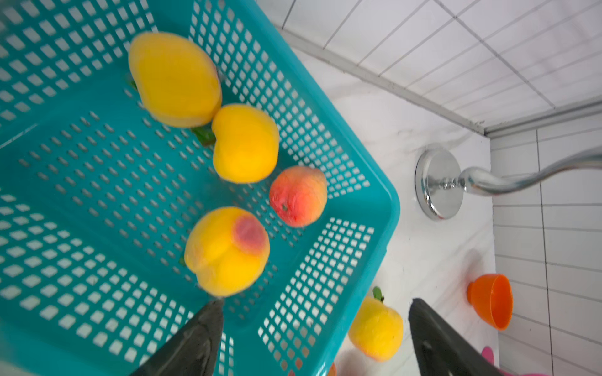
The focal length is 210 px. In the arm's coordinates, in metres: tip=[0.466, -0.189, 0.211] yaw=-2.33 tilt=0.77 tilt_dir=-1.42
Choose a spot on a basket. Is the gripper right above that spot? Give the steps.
Basket: pixel (97, 182)
Where the gripper would land: (245, 260)
Error right in the image ≈ -0.124 m
Error up in the image ≈ 0.070 m
Image right, in the arm's axes = (cos(yaw), sin(yaw)) = (cos(-2.33), sin(-2.33)) = (-0.688, -0.725)
Image up, in the arm's axes = (-sin(yaw), cos(yaw)) = (0.725, -0.688)
Move = error right × image right + error up × image up = -0.124 × (-0.688, -0.725) + 0.070 × (0.725, -0.688) = (0.136, 0.042) m
New position = tip + move = (0.466, -0.189) + (0.136, 0.042) = (0.602, -0.147) m
Length of the move = √(0.136² + 0.042²) = 0.142 m
Lined up (within 0.02 m)? 0.142 ≥ 0.02, so no
